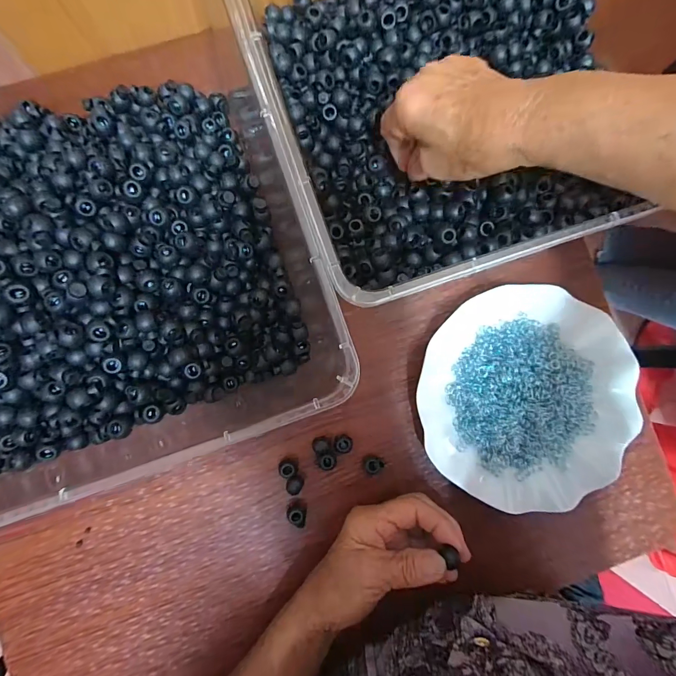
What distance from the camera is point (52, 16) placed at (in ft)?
0.931

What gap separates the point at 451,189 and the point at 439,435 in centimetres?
19.9

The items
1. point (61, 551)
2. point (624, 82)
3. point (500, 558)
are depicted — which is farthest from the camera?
point (500, 558)

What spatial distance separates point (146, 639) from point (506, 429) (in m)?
0.337

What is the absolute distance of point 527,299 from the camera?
0.320 m

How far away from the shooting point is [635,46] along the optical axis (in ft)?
1.718

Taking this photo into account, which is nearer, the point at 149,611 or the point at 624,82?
the point at 624,82

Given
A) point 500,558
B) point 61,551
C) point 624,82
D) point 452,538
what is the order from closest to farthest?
point 624,82
point 452,538
point 61,551
point 500,558

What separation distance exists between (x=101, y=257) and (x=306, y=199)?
0.154m

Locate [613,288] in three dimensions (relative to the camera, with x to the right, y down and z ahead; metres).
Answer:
(0.551, -0.100, 0.740)

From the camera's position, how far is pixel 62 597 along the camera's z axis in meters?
0.302

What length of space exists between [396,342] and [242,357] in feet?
0.440

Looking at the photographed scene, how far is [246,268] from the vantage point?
0.985 feet

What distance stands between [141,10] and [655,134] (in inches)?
14.92

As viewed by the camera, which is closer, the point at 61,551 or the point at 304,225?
the point at 304,225

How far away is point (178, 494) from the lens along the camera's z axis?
311 millimetres

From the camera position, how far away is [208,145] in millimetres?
297

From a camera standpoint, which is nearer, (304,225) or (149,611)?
(304,225)

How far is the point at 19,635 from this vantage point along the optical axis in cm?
29.7

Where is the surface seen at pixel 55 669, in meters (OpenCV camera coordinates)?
(-0.228, 0.267, 0.298)

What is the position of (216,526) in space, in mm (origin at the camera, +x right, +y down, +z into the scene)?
(-102, 158, 310)

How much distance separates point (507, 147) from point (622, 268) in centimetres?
67.4

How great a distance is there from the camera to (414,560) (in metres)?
0.265
